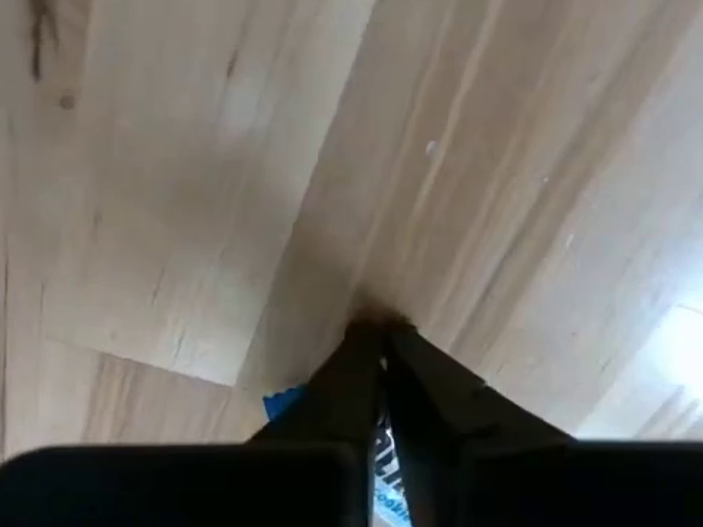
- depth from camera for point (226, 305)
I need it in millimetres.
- ~102mm
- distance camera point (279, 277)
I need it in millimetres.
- ~100mm
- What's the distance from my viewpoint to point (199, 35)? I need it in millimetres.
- ~79mm
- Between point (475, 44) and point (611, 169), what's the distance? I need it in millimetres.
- ~37mm
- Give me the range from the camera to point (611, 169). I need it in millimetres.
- ~94mm
